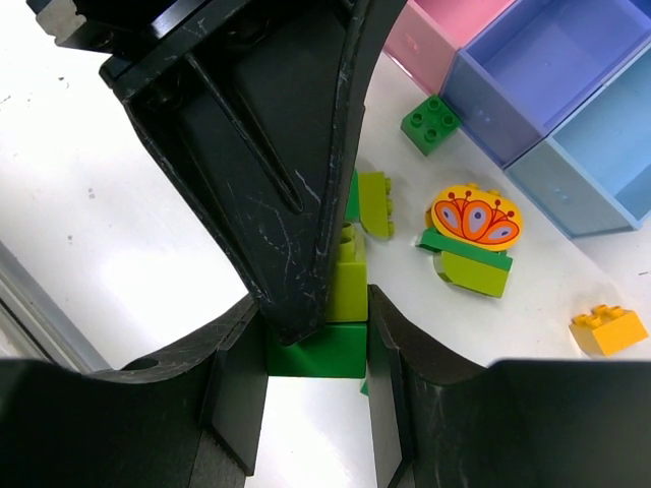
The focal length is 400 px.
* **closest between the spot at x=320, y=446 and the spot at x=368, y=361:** spot at x=368, y=361
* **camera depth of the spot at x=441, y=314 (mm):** 302
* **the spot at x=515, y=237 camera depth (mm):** 273
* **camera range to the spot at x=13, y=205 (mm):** 335
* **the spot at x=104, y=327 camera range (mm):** 320
